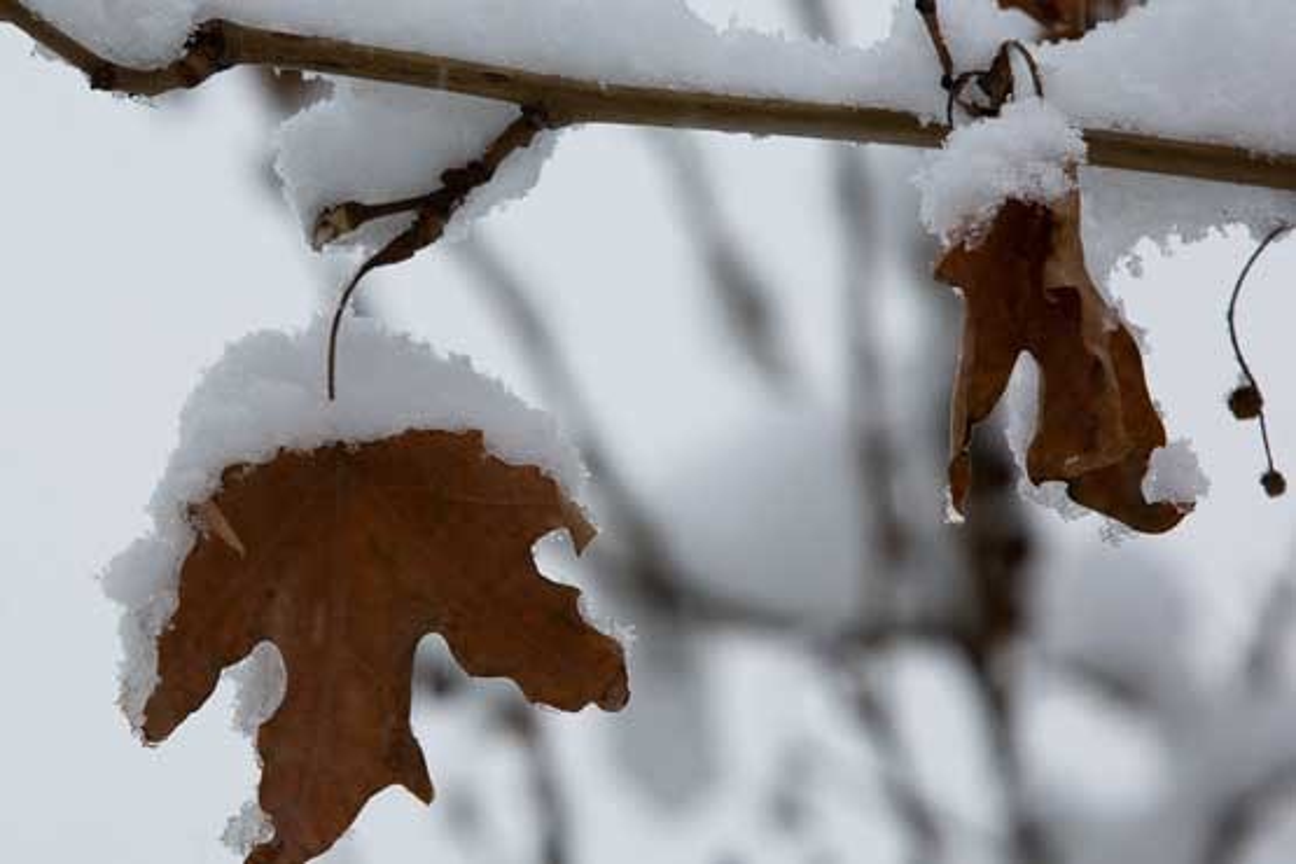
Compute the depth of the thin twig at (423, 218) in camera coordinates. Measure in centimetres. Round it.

Approx. 77 cm

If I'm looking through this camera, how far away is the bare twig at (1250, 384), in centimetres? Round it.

Approx. 81 cm

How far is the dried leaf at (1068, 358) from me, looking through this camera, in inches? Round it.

Approx. 29 in

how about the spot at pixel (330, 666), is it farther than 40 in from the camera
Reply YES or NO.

NO

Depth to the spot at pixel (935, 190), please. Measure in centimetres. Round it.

Approx. 73 cm

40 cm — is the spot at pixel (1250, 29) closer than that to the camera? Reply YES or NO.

NO

